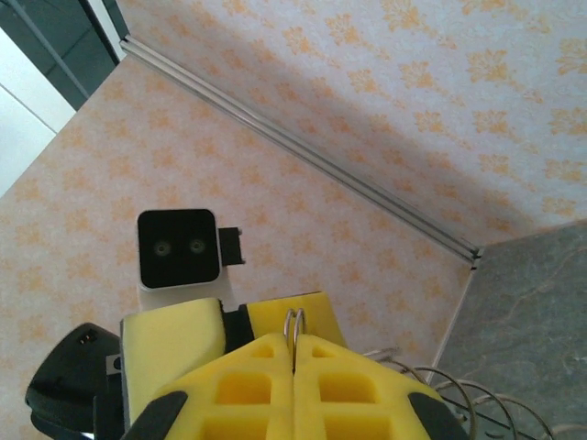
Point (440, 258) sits 0.84 meters from the camera.
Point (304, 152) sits 0.83 meters from the camera.
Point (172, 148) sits 0.81 meters from the camera.
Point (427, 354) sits 0.79 meters from the camera.
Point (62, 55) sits 2.54 meters from the camera.
